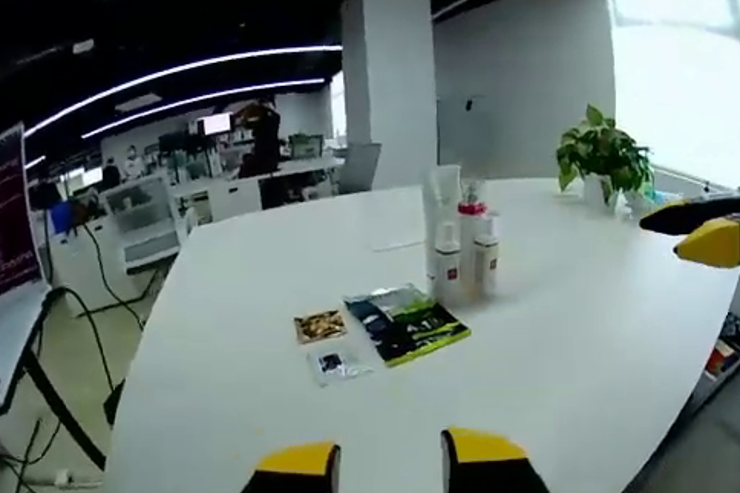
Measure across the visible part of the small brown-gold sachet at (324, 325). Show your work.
Physical size ≈ 6.3 cm
Edge pixels: (296, 332), (342, 321)
Size in pixels = sqrt((342 - 296)^2 + (332 - 321)^2) = 47 px
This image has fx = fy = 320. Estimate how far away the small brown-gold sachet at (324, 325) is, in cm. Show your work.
Depth = focal length * physical size / size in pixels = 320 * 6.3 / 47 = 42.9 cm
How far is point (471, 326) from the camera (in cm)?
40.2
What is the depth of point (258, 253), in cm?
67.8
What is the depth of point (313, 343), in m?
0.386
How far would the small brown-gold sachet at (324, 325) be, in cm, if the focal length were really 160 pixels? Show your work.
Depth = focal length * physical size / size in pixels = 160 * 6.3 / 47 = 21.4 cm
